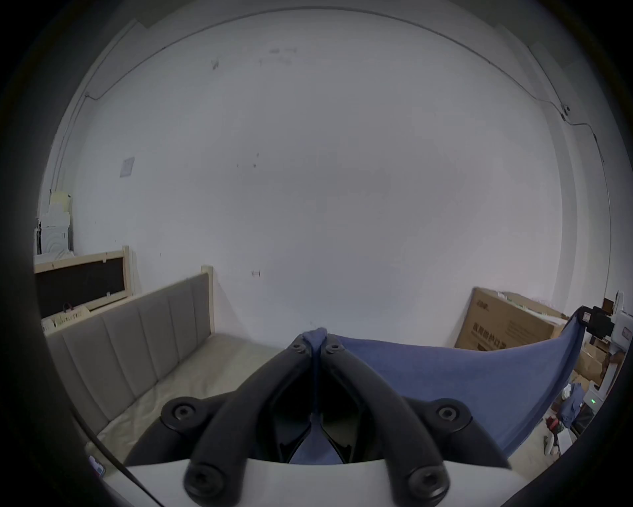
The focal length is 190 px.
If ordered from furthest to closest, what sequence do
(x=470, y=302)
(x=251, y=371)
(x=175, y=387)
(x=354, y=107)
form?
(x=470, y=302)
(x=354, y=107)
(x=251, y=371)
(x=175, y=387)

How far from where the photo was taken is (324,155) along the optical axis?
2.736ft

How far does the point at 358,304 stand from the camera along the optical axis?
91.0 centimetres

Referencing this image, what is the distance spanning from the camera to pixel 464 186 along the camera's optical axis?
2.609 feet

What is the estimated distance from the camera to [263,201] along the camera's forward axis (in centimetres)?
88.1

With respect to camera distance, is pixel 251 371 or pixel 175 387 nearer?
pixel 175 387

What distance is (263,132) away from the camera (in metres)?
0.83

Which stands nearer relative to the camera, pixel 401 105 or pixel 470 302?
pixel 401 105

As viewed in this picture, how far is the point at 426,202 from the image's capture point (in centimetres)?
82.8

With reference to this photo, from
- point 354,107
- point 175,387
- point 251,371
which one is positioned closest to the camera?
point 175,387

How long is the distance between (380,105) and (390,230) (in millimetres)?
701

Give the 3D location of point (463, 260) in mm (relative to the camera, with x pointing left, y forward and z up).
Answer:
(-828, 846, -38)

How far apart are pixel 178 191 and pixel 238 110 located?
1.963 feet

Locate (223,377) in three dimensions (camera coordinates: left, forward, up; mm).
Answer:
(396, 627, -530)

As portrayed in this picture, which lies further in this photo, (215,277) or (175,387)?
(215,277)

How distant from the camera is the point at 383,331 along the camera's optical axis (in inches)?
36.15

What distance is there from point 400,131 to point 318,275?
87.0 cm

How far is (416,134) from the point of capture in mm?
785

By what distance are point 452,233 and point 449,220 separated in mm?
75

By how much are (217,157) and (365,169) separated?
0.80 meters

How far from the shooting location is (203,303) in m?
0.84

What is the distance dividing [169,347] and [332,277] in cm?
81.8

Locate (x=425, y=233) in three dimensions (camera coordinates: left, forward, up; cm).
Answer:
(-55.1, 84.7, 10.3)
